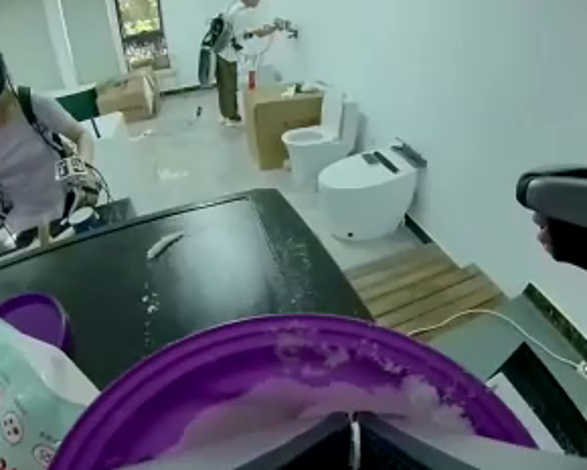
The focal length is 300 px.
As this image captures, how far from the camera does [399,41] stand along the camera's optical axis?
5.928 feet

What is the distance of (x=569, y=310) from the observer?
3.397 ft

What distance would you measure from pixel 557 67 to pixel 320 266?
1405 mm

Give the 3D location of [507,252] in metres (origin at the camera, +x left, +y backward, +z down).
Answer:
(-1.110, -1.355, 0.074)

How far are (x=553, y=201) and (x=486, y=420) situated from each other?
0.16m

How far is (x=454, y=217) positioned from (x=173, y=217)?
1.69 metres

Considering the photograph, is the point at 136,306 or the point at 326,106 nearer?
the point at 136,306

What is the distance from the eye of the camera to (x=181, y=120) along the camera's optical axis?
4.09 m

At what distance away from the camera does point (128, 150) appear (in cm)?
273.0

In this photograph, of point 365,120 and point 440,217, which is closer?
point 440,217

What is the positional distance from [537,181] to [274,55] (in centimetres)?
468.9

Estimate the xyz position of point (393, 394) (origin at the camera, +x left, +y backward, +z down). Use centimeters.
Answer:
(-4.0, -11.0, 6.6)

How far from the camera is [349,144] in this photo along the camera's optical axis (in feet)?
8.24

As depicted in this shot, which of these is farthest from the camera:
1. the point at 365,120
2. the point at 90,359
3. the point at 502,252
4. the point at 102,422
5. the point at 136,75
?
the point at 136,75

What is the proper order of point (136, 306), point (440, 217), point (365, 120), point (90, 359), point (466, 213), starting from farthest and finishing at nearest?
point (365, 120) > point (440, 217) > point (466, 213) > point (136, 306) > point (90, 359)

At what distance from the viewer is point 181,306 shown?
326mm

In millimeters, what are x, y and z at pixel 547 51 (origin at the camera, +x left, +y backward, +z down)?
(-1036, -934, -821)

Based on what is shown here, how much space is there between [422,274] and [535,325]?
673mm

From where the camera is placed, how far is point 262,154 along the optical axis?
9.219 ft

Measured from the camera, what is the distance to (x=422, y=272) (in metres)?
1.65

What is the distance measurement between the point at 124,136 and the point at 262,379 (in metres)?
3.16

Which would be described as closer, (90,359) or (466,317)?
(90,359)

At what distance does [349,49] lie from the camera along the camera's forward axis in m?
2.40
